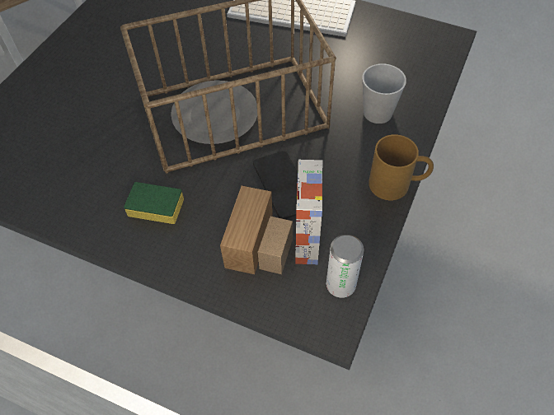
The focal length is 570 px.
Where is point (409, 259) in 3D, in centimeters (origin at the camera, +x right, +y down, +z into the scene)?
(42.8, 17.0, 181.6)

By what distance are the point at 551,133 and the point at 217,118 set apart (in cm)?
146.3

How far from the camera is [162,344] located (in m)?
1.676

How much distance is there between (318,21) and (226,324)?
0.907m

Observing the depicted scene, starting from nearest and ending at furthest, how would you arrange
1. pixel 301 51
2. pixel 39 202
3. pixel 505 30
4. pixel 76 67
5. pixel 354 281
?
pixel 354 281, pixel 39 202, pixel 301 51, pixel 76 67, pixel 505 30

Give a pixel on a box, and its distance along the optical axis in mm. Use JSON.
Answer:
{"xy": [275, 244], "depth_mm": 973}

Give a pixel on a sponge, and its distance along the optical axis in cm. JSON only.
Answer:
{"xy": [154, 202], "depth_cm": 106.7}

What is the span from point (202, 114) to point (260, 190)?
304 millimetres

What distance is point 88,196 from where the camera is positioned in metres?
1.119

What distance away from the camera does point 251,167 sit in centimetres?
115.1

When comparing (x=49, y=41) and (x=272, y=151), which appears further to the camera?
(x=49, y=41)

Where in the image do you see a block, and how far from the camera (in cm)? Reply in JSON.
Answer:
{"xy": [246, 230], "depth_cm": 97.1}

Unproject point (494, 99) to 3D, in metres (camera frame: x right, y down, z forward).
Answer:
(0.860, -0.429, 2.209)

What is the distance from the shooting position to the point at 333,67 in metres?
1.063

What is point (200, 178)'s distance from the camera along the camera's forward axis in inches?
44.82

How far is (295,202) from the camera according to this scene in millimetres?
1091

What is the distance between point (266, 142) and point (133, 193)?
0.287 m

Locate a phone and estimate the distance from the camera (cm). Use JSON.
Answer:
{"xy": [279, 181], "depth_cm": 112.0}

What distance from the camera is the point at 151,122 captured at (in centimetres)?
102.2

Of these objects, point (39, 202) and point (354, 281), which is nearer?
point (354, 281)

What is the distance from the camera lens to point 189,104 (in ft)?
4.072
